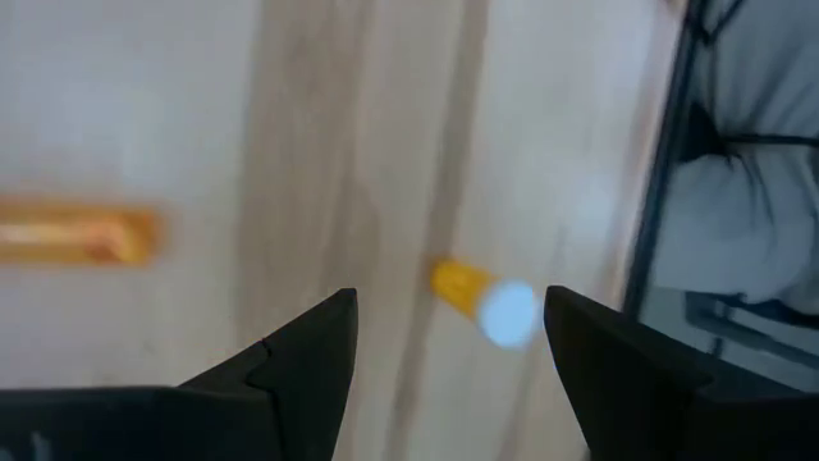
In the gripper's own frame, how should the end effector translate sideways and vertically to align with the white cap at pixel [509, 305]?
Right: 2.7cm, down: 2.5cm

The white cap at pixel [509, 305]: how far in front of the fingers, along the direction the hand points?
4.4cm

